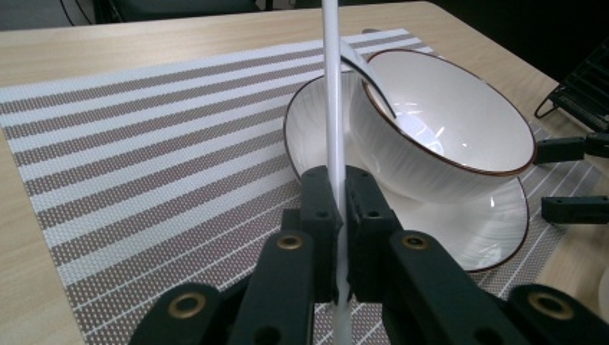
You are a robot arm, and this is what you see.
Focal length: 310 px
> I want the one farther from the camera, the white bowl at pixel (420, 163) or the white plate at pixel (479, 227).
The white plate.
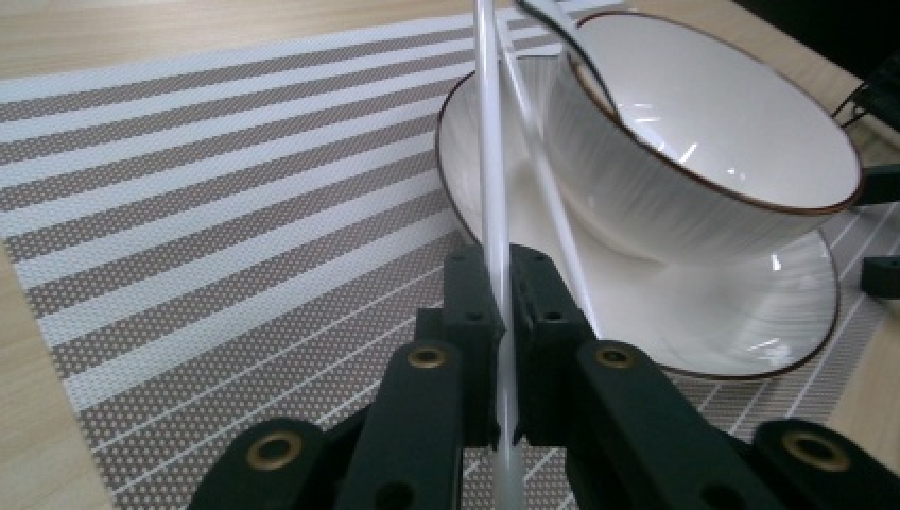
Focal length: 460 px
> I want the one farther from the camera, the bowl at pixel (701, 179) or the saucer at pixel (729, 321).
The saucer.
